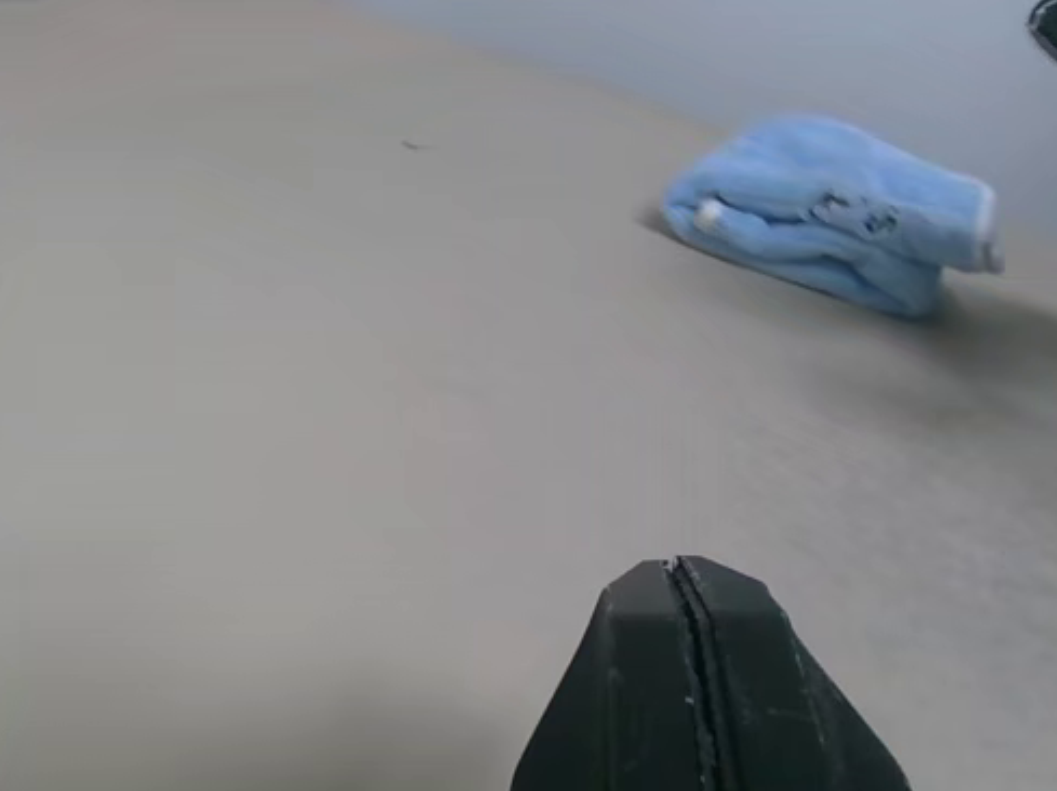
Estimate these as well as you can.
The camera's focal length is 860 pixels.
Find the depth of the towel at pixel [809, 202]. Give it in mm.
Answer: Roughly 421 millimetres.
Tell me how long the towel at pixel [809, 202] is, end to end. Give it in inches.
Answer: Roughly 6.3 inches.
